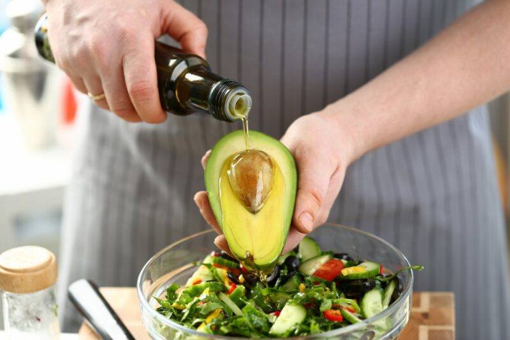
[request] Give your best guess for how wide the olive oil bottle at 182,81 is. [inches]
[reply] roughly 2.1 inches
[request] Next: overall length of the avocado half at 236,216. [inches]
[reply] roughly 4.5 inches
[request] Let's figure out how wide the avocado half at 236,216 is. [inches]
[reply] roughly 2.7 inches
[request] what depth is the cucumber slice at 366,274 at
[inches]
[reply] roughly 36.3 inches
